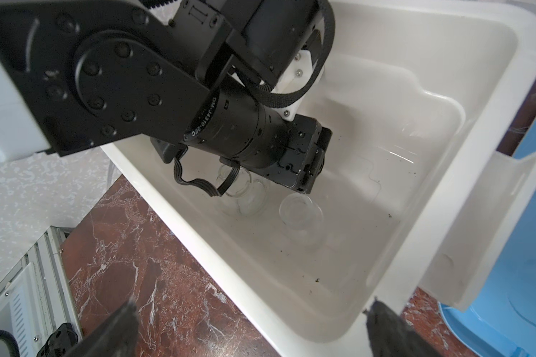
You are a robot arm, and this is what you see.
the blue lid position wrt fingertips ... 24.2 centimetres to the right, 11.3 centimetres down, 6.6 centimetres forward
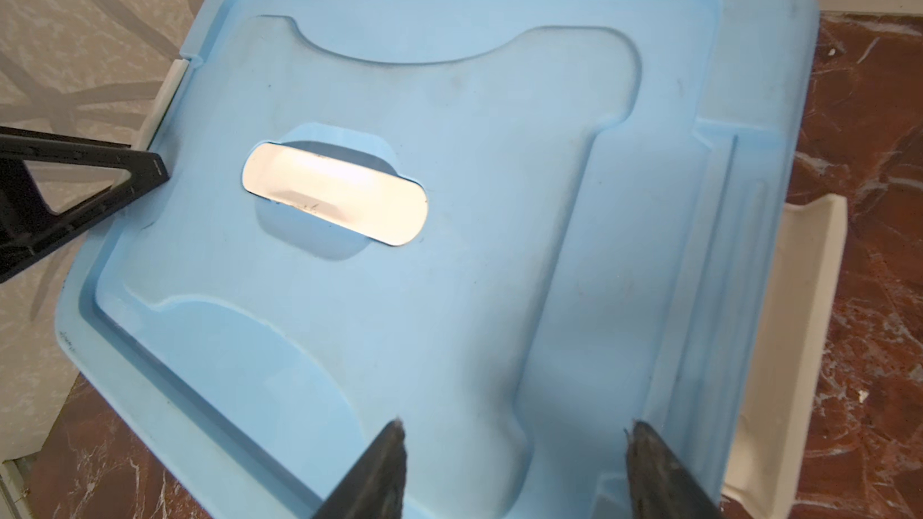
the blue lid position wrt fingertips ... 2.5 centimetres to the right, 6.9 centimetres up, 8.3 centimetres forward
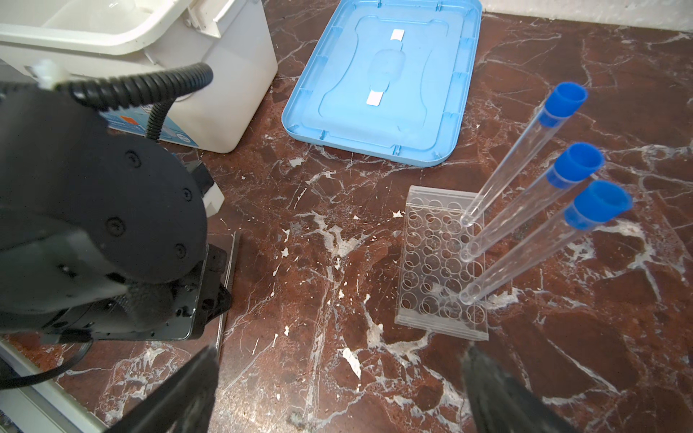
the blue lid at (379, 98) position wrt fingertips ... 6.7 centimetres to the right, 7.3 centimetres up, 33.8 centimetres forward
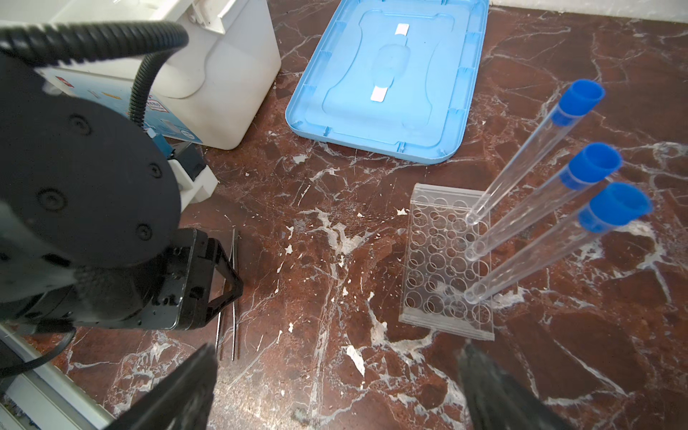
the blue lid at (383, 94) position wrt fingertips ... 7.6 centimetres to the right, 7.7 centimetres up, 33.2 centimetres forward
